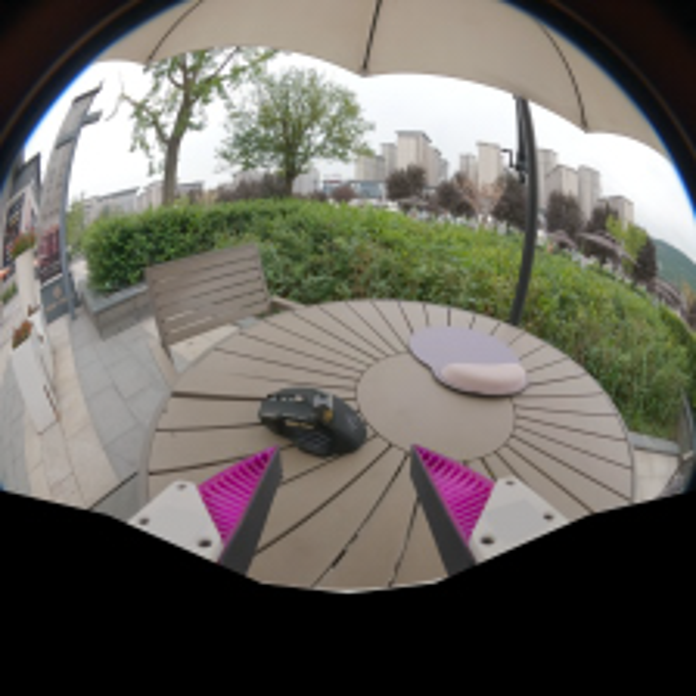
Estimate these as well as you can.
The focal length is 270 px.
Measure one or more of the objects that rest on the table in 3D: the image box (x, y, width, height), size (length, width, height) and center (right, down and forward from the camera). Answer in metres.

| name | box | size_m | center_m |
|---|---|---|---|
| black computer mouse | [258, 388, 109, 69] | [0.123, 0.060, 0.036] | [-0.042, 0.083, 0.300] |

